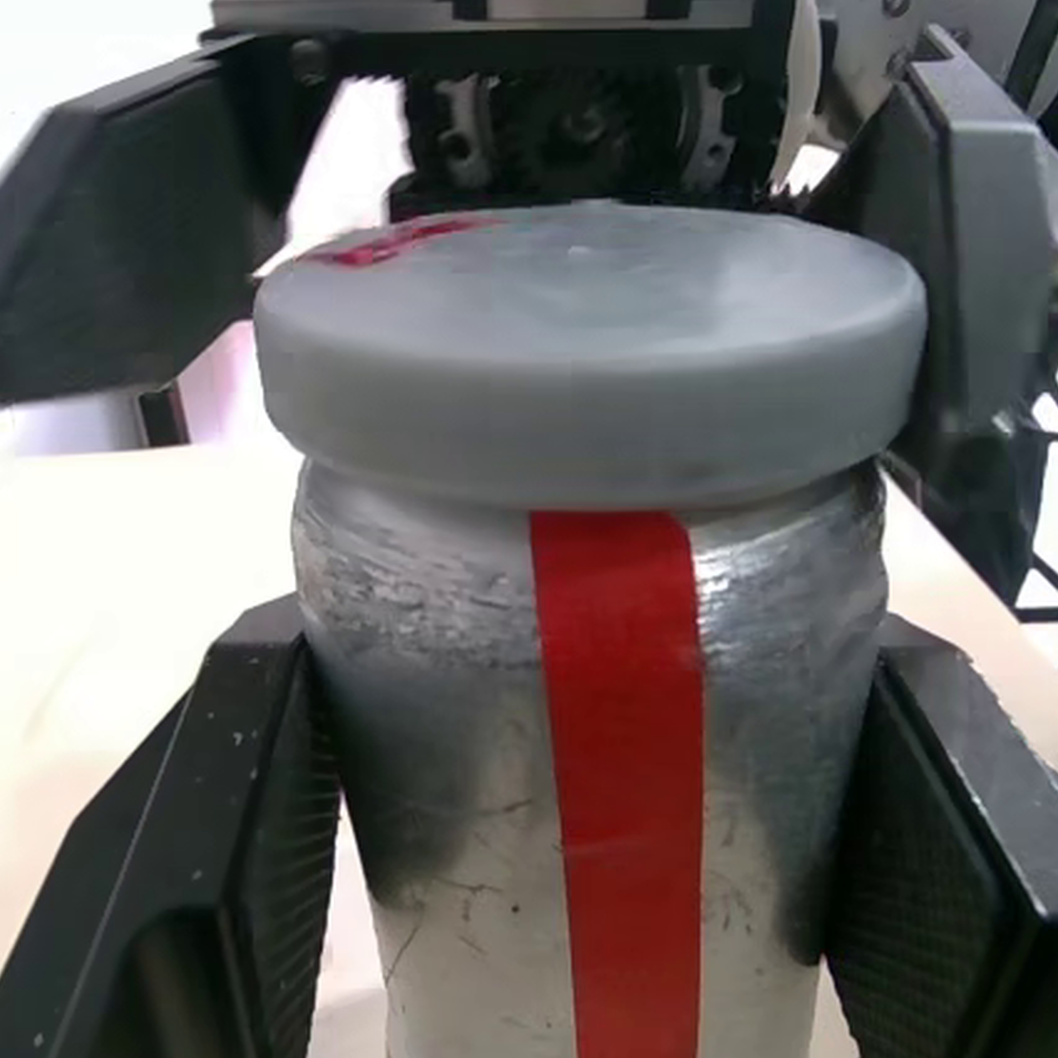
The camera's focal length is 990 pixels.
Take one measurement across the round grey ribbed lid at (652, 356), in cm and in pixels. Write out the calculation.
Actual size ≈ 4.3 cm
Edge pixels: (262, 356), (917, 356)
Apparent size = 917 - 262 = 655 px
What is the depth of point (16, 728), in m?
0.395
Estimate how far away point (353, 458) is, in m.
0.064
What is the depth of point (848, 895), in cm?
7.8
